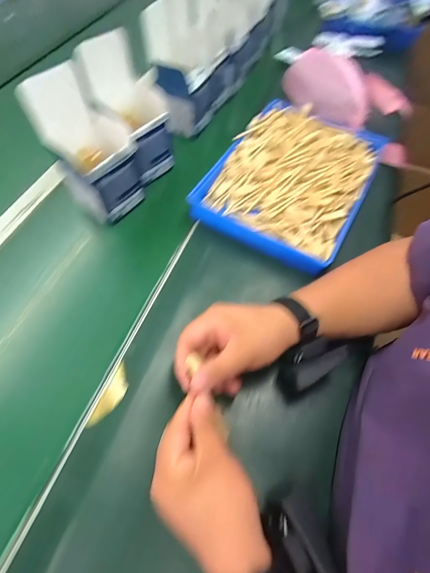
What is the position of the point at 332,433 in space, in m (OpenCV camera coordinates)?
(0.139, 0.175, 0.339)

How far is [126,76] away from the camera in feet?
1.516

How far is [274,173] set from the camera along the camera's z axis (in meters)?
0.470

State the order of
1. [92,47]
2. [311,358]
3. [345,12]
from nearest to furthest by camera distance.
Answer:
1. [311,358]
2. [92,47]
3. [345,12]

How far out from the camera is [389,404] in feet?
0.869

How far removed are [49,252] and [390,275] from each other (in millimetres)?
776

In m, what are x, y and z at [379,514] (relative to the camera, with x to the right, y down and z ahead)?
(0.131, 0.181, 0.227)

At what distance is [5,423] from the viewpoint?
677 millimetres

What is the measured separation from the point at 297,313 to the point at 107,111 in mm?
372

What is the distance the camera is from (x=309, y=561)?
8.90 inches

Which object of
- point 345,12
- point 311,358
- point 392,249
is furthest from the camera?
point 345,12

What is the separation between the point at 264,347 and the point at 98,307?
2.123 ft

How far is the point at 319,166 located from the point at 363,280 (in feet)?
0.732

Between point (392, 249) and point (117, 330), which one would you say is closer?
point (392, 249)

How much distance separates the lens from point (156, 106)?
0.510 meters

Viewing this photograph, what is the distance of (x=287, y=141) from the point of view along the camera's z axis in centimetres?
49.4

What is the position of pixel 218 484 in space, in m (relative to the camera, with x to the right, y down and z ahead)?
(0.003, 0.165, 0.239)

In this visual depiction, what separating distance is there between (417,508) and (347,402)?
0.136 m

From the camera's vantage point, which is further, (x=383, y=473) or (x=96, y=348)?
(x=96, y=348)

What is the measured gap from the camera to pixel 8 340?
724 mm

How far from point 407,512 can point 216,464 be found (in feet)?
0.477

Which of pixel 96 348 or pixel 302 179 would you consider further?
pixel 96 348

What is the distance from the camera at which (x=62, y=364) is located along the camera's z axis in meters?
0.768
